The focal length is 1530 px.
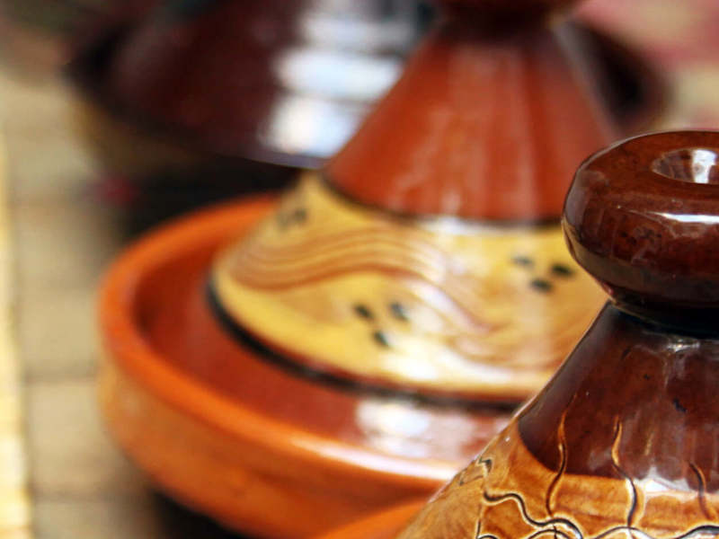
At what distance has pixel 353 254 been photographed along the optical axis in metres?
0.55

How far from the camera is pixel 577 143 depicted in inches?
21.8

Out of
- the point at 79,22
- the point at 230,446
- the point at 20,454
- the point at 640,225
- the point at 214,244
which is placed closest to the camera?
the point at 640,225

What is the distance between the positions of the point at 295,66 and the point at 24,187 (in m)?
0.26

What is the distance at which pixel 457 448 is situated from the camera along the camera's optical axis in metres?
0.51

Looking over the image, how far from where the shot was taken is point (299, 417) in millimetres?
531

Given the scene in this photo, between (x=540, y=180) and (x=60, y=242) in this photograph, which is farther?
(x=60, y=242)

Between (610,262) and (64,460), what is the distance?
1.28 ft

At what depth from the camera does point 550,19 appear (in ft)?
1.78

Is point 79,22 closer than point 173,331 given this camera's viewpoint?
No

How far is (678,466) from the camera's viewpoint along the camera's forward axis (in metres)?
0.31

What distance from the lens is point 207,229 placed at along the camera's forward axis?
700 millimetres

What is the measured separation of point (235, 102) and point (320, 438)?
322 millimetres

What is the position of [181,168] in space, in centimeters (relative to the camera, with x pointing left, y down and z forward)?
(9, -5, 77)

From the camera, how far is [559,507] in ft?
1.04

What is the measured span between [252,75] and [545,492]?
19.2 inches

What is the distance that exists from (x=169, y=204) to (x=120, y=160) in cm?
10

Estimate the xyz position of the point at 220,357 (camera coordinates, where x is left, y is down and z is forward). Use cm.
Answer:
(5, 3, 57)

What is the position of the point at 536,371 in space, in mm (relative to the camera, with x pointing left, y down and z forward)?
(-61, 35, 530)

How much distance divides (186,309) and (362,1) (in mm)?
231

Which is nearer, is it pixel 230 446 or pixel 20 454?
pixel 230 446

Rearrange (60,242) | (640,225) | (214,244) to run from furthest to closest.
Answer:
(60,242), (214,244), (640,225)

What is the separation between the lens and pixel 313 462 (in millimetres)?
483
